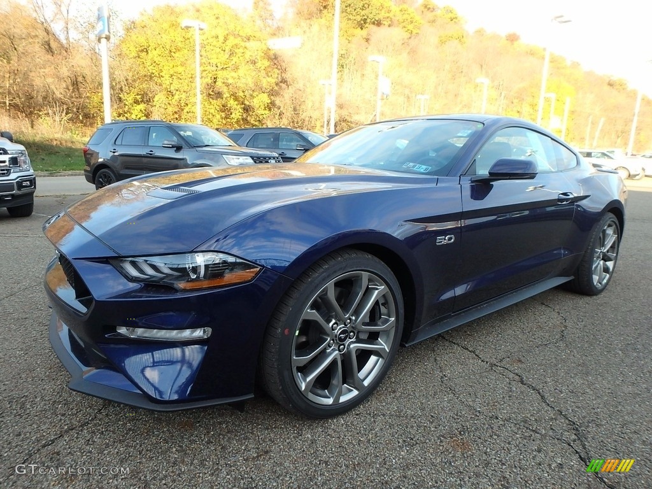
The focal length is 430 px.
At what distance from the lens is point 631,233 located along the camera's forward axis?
716 cm

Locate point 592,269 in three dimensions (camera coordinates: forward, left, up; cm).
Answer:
(372, -231, -21)

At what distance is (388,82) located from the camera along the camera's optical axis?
22344mm

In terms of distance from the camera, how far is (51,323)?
220 cm

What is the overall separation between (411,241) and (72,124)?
26.1 m

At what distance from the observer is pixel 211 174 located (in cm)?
261

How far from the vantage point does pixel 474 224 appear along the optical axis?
8.14 feet

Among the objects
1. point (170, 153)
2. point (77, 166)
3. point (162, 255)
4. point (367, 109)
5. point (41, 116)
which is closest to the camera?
point (162, 255)

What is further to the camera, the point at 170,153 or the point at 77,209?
the point at 170,153

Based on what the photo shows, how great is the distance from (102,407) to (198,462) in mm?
660

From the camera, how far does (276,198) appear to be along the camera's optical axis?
6.38ft

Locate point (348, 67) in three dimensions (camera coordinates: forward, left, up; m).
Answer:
(44.84, -2.36, 18.51)

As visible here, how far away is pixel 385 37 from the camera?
175 feet

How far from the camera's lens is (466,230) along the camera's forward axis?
2.44 metres

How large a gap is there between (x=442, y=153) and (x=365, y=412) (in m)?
1.61

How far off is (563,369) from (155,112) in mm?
31243

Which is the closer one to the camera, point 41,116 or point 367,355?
point 367,355

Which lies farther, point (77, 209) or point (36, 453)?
point (77, 209)

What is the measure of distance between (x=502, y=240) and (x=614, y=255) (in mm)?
2162

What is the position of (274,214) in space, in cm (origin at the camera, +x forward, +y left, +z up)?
(181, 22, 12)

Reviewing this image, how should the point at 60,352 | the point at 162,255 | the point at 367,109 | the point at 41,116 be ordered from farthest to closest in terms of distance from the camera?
the point at 367,109 > the point at 41,116 > the point at 60,352 > the point at 162,255

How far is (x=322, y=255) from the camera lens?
6.06 ft

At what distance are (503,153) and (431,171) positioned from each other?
2.51 ft
